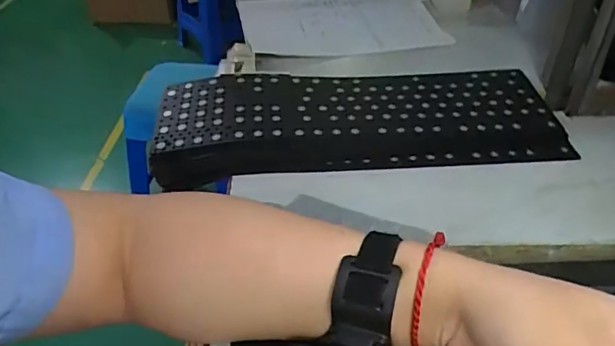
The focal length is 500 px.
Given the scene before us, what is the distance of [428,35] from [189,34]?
159.9 cm

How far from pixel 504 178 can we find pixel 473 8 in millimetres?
483

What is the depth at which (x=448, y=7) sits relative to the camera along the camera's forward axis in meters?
0.812

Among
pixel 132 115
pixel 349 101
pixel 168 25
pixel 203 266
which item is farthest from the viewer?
pixel 168 25

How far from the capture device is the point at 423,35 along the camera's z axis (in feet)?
2.362

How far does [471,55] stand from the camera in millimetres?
733

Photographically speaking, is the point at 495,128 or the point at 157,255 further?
the point at 495,128

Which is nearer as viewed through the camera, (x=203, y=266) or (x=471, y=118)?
(x=203, y=266)

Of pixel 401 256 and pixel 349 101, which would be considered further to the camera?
pixel 349 101

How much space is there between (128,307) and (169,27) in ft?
6.643

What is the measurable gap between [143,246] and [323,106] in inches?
10.86

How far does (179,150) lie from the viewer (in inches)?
19.75

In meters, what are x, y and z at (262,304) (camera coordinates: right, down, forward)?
(-0.029, 0.085, 0.322)

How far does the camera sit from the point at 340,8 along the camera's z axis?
81.6 centimetres

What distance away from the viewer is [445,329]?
0.284 meters

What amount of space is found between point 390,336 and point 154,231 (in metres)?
0.162

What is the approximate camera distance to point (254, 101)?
53.9cm

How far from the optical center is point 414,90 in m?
0.594

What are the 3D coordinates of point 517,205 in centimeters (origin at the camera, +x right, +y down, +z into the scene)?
(19.2, 3.0, 45.7)

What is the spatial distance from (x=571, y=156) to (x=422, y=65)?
0.826 feet

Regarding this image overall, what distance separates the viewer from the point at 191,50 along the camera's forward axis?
2193mm

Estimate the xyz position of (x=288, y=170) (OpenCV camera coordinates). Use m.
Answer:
(-0.019, -0.002, 0.492)

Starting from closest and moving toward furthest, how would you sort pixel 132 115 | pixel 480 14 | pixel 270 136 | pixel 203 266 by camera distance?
pixel 203 266 < pixel 270 136 < pixel 480 14 < pixel 132 115
